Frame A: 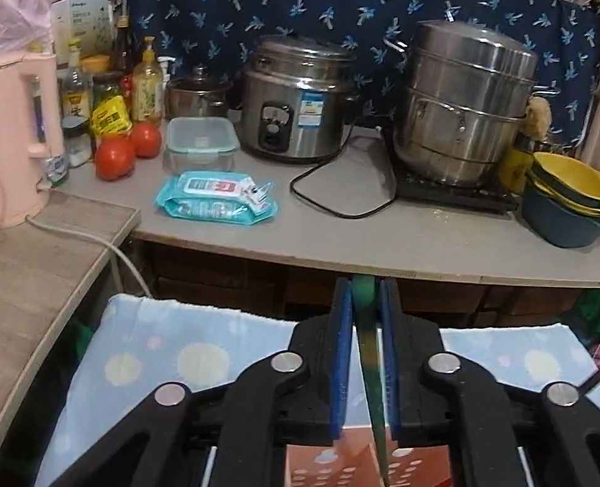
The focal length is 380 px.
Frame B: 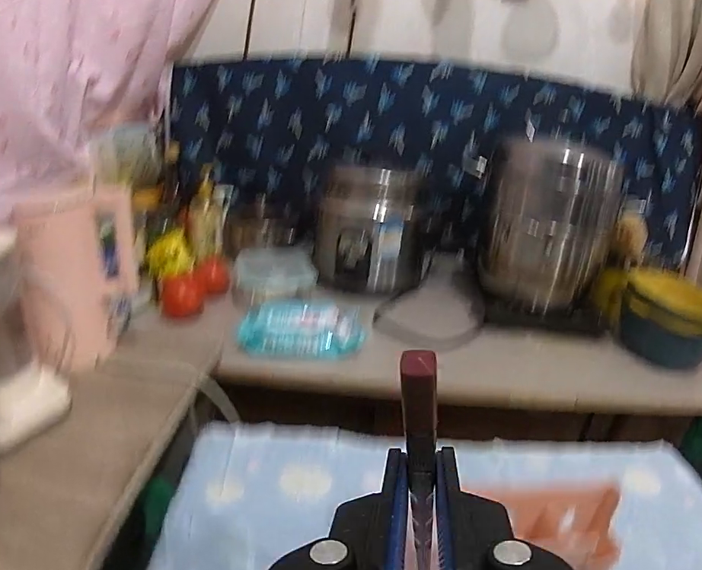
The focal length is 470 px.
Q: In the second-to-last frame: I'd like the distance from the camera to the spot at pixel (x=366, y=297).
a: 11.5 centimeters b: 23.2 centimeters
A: a
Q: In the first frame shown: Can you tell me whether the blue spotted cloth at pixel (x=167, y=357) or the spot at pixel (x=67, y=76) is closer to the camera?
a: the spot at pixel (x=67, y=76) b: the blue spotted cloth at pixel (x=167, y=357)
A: b
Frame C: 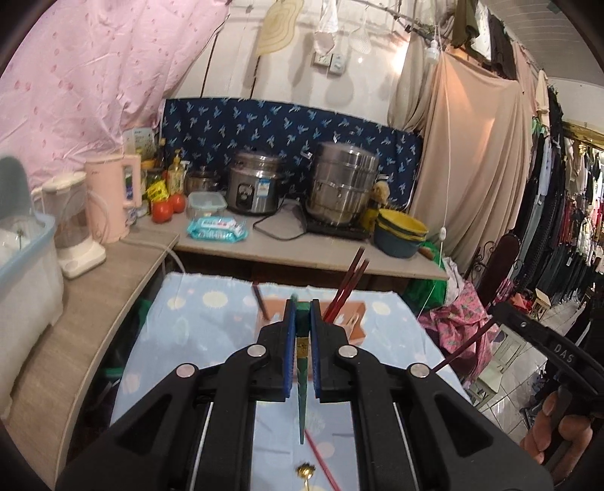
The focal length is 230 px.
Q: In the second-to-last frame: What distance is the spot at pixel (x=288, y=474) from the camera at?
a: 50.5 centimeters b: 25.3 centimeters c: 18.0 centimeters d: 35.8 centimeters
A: a
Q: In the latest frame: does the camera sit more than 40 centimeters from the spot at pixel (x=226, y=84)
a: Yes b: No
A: a
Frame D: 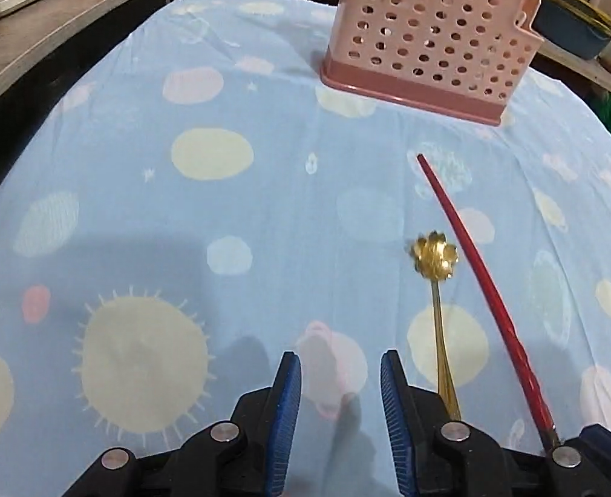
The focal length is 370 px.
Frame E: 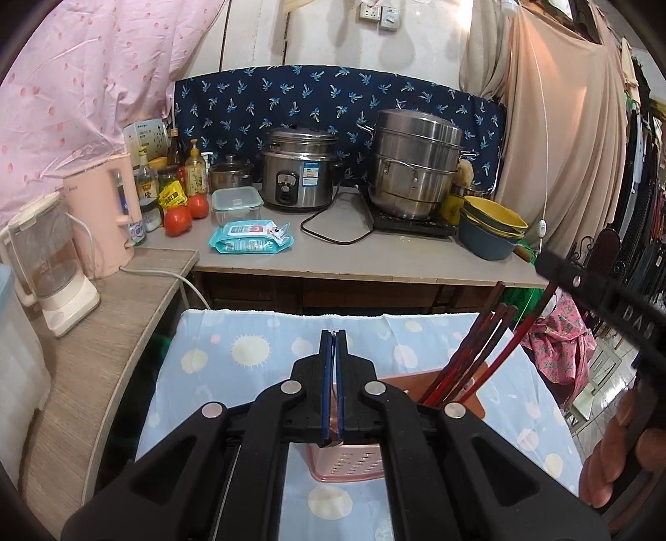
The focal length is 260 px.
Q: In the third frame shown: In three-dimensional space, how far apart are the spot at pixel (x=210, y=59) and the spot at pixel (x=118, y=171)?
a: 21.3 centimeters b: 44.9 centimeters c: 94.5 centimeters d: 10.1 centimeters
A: c
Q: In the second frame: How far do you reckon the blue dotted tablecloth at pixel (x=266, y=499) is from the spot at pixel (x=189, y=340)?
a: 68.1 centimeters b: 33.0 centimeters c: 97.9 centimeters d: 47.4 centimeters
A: b
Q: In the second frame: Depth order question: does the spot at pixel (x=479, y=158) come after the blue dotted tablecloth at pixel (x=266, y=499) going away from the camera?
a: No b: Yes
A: b
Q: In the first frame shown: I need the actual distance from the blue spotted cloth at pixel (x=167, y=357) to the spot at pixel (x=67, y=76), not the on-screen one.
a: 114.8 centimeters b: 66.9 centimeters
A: b
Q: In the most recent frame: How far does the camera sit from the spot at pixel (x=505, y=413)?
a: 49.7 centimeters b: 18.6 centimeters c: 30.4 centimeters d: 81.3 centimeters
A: c
